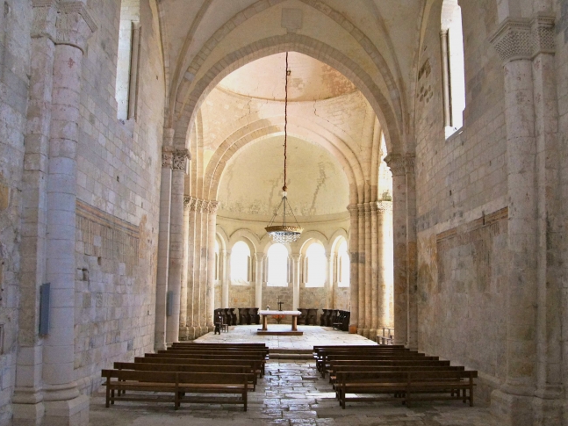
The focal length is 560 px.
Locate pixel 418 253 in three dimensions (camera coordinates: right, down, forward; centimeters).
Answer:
(362, 109, 1498)

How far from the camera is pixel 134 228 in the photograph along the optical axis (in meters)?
12.6

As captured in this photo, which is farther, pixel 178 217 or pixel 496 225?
pixel 178 217

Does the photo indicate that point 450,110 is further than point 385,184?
No

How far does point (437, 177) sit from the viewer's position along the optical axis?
522 inches

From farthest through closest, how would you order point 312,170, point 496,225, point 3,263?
1. point 312,170
2. point 496,225
3. point 3,263

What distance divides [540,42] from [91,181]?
297 inches

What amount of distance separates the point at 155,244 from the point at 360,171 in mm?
11892

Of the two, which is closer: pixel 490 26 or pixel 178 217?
pixel 490 26

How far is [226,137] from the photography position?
24.4 m

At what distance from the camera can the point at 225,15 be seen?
51.9ft

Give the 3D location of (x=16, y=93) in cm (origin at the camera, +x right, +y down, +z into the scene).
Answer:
(-360, -161, 758)

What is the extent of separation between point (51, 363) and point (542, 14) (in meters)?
8.54

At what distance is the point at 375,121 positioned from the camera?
23491mm

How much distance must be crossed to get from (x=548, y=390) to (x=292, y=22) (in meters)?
12.9

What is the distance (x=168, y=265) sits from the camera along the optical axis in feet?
51.1

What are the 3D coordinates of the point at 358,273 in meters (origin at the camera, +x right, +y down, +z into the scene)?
(3.14, 2.55, 23.46)

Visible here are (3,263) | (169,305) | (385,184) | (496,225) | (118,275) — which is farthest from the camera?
(385,184)

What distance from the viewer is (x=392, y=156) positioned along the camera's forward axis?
16.0 m

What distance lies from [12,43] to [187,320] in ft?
54.5

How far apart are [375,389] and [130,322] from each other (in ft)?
19.3

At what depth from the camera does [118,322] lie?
37.4ft

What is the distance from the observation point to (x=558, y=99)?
7932 millimetres
